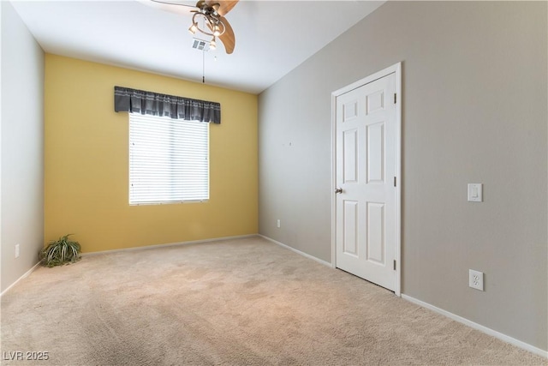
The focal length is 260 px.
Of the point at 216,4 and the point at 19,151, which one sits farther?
the point at 19,151

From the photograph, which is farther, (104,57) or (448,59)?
(104,57)

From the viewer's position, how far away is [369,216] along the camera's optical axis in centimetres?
275

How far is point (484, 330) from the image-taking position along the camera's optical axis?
183cm

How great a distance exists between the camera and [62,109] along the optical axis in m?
3.62

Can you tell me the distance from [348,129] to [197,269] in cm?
246

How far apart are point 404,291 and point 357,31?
8.87 ft

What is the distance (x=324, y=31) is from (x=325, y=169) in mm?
1628

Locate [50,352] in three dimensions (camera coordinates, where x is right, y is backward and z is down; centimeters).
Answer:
(-138, -160, 104)

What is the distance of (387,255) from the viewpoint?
2543mm

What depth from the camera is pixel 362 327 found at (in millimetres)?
1877

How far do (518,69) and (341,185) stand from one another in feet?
5.94

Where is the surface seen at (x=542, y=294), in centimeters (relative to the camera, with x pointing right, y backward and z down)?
(163, -157, 67)

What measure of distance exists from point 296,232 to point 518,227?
2.66m

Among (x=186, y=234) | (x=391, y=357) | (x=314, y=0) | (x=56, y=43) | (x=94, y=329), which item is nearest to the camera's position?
(x=391, y=357)

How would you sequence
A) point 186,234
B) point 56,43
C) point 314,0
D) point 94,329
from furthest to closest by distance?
point 186,234
point 56,43
point 314,0
point 94,329

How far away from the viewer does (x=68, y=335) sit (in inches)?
70.0

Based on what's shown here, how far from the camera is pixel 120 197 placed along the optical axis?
13.1 feet

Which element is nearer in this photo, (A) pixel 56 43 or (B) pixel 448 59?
(B) pixel 448 59

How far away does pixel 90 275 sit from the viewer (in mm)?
2955

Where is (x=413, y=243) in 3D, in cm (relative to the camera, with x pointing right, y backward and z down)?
(123, -230, 53)

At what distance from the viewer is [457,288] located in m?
1.99

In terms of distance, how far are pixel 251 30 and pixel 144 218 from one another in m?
3.17
